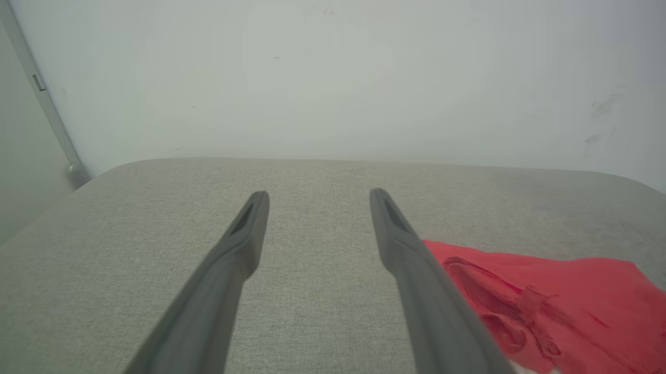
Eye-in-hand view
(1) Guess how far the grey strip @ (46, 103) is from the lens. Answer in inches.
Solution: 22.9 inches
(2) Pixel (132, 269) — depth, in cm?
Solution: 25.0 centimeters
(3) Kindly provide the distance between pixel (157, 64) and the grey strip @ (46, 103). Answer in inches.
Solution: 12.2 inches
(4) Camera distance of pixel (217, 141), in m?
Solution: 0.655 meters
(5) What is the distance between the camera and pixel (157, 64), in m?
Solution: 0.562 meters
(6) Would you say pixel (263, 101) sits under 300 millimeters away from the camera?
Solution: no
